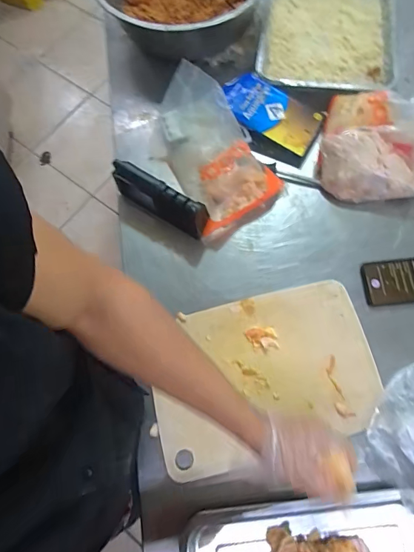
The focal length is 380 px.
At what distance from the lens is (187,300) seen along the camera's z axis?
0.672 meters

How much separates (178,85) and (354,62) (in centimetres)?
41.1

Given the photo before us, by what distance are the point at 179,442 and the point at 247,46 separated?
782 millimetres

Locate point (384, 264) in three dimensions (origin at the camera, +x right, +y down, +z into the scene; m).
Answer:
(0.313, -0.023, 0.649)

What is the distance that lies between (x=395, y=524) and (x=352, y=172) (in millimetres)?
534

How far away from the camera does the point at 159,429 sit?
0.628 meters

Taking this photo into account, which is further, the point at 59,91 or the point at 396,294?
the point at 59,91

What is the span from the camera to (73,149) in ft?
5.654

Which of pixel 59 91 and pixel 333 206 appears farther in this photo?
pixel 59 91

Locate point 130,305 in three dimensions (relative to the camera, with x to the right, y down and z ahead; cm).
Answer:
(-7.8, 2.7, 40.6)

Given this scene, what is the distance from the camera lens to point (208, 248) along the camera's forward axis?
2.279 ft

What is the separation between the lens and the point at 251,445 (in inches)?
18.08

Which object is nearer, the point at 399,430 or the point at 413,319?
the point at 399,430

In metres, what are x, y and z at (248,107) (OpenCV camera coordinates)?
(0.082, -0.333, 0.707)

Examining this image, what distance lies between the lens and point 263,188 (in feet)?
2.296

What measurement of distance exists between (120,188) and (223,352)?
14.31 inches

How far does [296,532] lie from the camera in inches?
22.43

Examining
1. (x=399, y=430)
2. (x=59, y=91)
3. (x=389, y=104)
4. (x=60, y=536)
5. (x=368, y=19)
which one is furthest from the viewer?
(x=59, y=91)

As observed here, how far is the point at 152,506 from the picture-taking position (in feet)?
1.964

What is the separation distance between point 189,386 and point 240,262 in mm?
281

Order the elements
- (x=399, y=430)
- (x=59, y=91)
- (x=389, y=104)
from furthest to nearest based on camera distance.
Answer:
(x=59, y=91) → (x=389, y=104) → (x=399, y=430)

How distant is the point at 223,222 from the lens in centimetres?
68.5

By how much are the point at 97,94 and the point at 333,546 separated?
1.991 m
